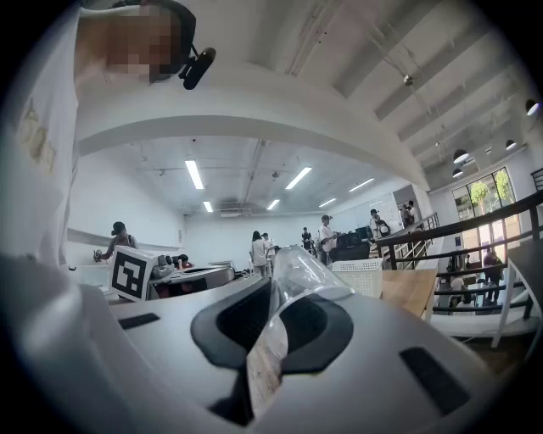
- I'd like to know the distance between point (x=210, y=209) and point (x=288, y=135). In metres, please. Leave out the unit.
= 4.39
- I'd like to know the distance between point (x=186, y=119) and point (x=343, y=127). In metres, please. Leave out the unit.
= 1.74
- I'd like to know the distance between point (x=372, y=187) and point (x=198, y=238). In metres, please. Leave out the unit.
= 8.07
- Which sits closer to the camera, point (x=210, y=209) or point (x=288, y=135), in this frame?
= point (x=288, y=135)
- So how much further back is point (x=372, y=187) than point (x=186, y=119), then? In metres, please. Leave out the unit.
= 4.00
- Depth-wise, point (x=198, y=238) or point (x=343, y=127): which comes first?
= point (x=343, y=127)
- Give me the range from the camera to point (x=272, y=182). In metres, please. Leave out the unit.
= 4.91
